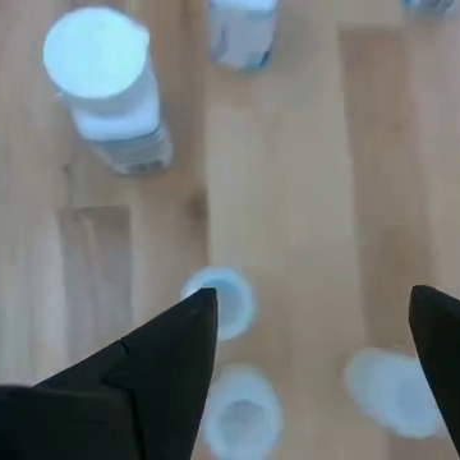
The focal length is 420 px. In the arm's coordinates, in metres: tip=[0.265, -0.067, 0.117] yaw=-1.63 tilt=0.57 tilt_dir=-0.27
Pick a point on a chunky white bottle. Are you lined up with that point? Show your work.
Chunky white bottle: pixel (97, 42)
Where the gripper would land: (266, 313)
Error right in the picture ≈ -0.074 m
Error up in the picture ≈ 0.099 m
Picture right, in the arm's axes = (cos(yaw), sin(yaw)) = (cos(-1.63), sin(-1.63)) = (-0.059, -0.998)
Picture up, in the arm's axes = (-sin(yaw), cos(yaw)) = (0.998, -0.059)
Move = error right · picture right + error up · picture up = -0.074 · (-0.059, -0.998) + 0.099 · (0.998, -0.059) = (0.103, 0.068) m
Target = tip + move = (0.265, -0.067) + (0.103, 0.068) = (0.368, 0.001) m
Length of the move = √(0.103² + 0.068²) = 0.123 m
Lined up (within 0.02 m)? 0.123 ≥ 0.02, so no
